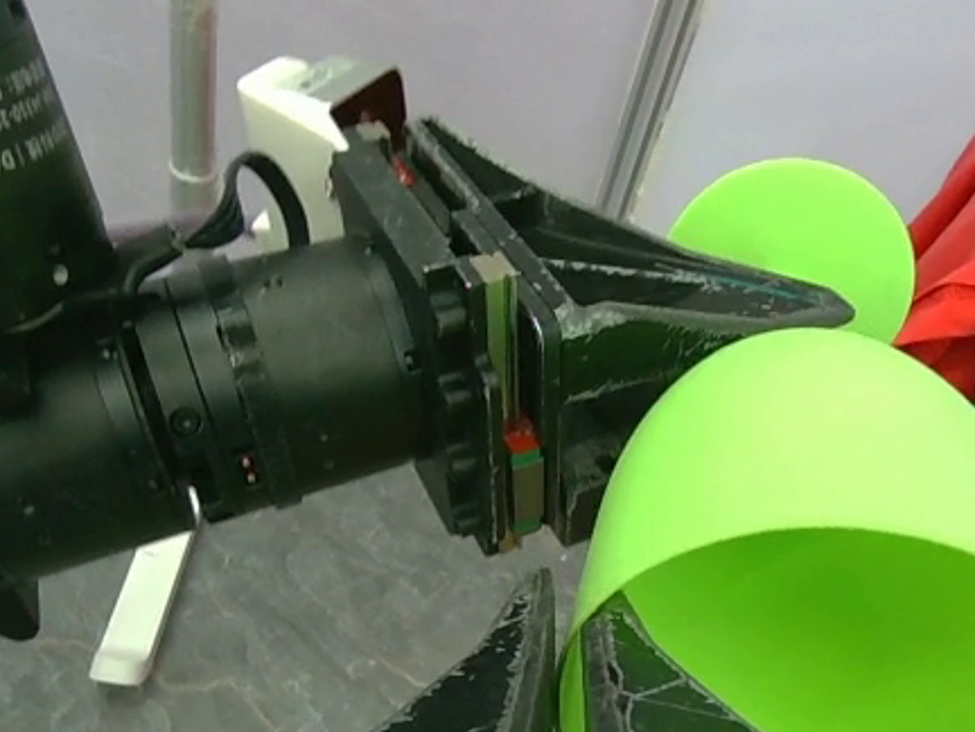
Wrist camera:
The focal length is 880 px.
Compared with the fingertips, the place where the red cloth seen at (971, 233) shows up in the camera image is higher.
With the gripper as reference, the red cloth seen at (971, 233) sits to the right.
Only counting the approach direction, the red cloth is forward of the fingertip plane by 28.8 centimetres.
